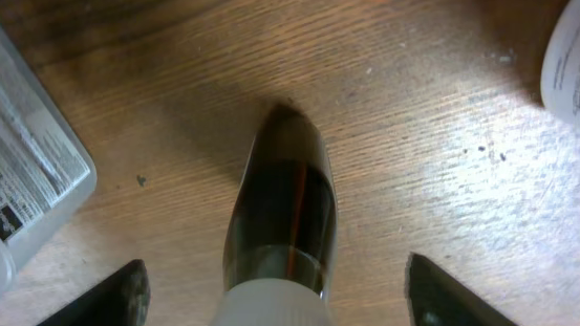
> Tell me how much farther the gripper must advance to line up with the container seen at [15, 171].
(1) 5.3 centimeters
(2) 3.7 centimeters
(2)
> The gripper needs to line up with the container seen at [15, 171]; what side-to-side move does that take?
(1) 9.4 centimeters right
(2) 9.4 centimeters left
(2)
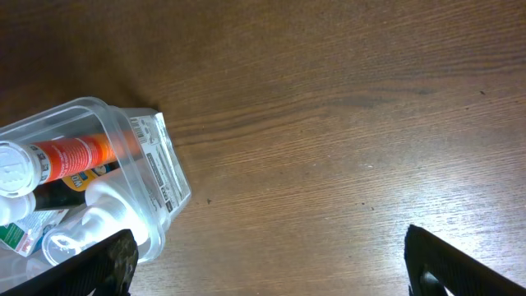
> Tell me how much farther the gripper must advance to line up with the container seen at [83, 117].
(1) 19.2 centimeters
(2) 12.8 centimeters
(2)
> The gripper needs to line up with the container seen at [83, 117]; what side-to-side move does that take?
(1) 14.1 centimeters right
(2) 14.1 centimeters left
(2)
